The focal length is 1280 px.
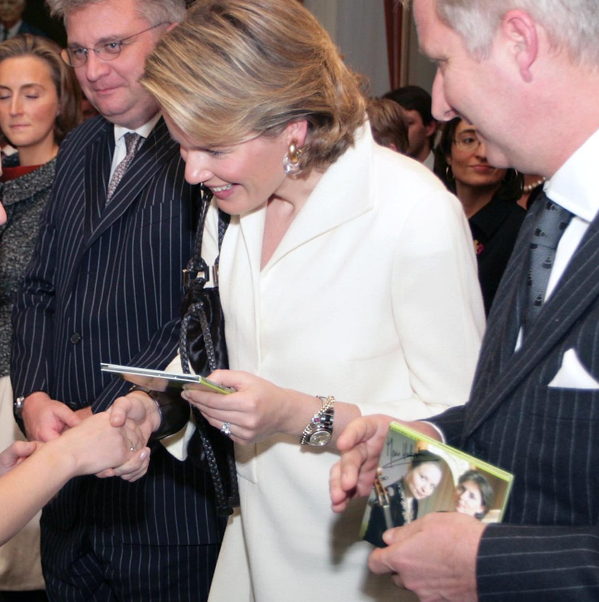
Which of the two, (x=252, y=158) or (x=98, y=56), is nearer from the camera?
(x=252, y=158)

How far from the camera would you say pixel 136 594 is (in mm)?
2727

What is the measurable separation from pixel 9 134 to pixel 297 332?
202 centimetres

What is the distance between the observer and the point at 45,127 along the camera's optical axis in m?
4.05

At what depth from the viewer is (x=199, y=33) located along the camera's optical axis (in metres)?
2.24

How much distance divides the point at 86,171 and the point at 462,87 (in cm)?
154

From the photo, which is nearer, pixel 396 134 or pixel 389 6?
pixel 396 134

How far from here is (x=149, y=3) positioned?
299 centimetres

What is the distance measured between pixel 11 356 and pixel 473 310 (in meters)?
1.48

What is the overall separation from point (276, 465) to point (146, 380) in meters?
0.32

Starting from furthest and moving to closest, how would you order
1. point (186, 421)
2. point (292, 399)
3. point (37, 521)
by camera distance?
point (37, 521), point (186, 421), point (292, 399)

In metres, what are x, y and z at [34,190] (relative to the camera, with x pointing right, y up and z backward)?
(-0.78, 0.33, -3.77)

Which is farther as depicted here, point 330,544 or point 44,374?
point 44,374

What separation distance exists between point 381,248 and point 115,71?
992mm

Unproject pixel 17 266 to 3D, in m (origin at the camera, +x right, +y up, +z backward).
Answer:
(-0.85, 0.10, -3.83)

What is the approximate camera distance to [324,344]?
2.28 meters

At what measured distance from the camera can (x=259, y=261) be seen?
2.40 m

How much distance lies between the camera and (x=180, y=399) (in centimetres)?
260

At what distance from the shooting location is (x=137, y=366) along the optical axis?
8.41 feet

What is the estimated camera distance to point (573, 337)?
1541 mm

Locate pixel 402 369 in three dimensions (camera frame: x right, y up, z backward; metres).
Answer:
(0.18, -0.12, -2.28)

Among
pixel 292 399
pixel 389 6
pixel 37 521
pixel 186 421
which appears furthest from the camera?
pixel 389 6

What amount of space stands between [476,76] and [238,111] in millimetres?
643
